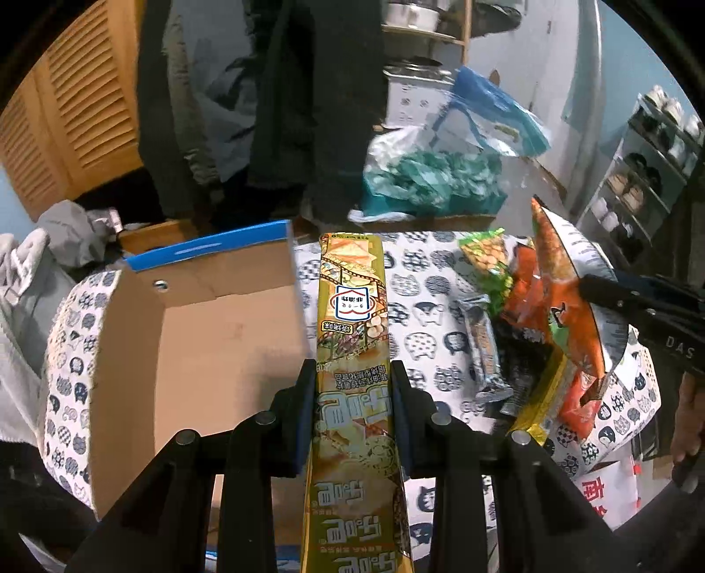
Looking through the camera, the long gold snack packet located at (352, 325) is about 12.1 cm away.
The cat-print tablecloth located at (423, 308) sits 34.4 cm from the camera.
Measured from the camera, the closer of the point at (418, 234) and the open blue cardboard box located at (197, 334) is the open blue cardboard box located at (197, 334).
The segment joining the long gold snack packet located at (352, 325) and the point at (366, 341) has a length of 1.0 cm.
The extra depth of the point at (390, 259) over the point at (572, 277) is 22.9 cm.
